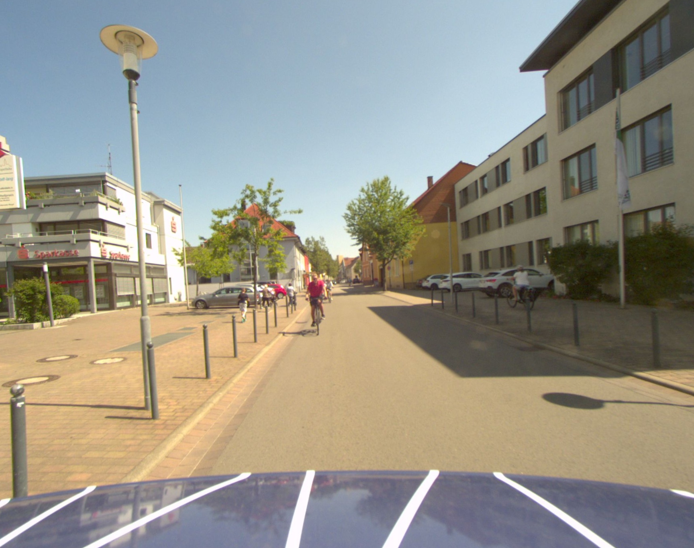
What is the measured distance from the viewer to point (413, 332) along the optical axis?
11559 mm

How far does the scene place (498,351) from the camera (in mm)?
8587

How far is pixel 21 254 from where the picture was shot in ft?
65.9

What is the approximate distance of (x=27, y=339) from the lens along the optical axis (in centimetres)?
1214

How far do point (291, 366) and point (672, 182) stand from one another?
14.1 metres

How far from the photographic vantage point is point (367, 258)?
71.2 meters

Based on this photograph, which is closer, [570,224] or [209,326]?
[209,326]

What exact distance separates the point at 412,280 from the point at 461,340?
30.7 metres

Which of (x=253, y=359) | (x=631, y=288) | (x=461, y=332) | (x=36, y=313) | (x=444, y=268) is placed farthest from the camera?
(x=444, y=268)

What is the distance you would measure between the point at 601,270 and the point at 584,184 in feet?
15.8

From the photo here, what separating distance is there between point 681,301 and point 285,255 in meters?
31.9

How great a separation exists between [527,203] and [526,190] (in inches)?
35.5

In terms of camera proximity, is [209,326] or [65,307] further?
[65,307]

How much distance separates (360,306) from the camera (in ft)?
70.1

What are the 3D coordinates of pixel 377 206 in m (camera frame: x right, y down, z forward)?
(2.76, -6.76, 37.51)

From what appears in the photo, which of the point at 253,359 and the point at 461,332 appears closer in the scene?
the point at 253,359

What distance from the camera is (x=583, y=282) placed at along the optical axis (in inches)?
620

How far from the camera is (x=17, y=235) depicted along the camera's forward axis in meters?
20.2

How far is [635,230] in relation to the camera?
1553 cm

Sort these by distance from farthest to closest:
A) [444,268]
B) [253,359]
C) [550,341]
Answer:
[444,268] > [550,341] > [253,359]

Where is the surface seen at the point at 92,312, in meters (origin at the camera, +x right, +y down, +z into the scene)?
(-15.53, 2.36, 20.62)

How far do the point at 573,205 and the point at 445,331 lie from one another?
11.2 m

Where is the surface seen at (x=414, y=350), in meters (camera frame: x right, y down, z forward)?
(1.52, 1.82, 8.79)
